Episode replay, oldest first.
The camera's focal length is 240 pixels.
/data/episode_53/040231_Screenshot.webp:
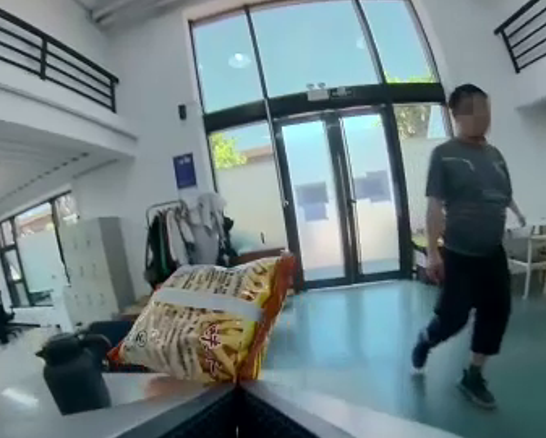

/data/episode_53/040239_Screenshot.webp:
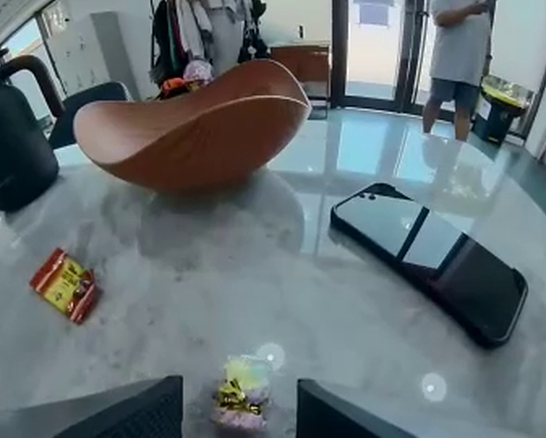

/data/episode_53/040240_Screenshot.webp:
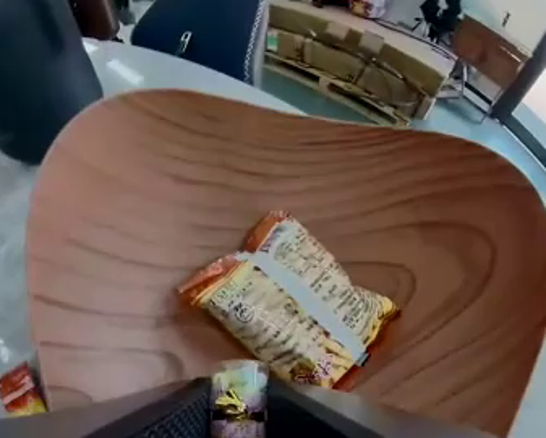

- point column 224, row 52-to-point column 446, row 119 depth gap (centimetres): 126
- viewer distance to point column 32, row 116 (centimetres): 15
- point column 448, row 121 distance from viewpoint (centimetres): 170
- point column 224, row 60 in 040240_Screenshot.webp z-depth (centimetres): 45
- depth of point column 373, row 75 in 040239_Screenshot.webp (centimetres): 258
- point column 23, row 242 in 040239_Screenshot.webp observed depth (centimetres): 20
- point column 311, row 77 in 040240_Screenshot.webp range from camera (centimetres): 158
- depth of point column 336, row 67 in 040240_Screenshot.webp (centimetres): 144
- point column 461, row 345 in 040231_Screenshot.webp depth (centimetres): 154
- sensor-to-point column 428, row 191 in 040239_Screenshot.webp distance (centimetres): 25
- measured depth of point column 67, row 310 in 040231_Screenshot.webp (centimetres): 286
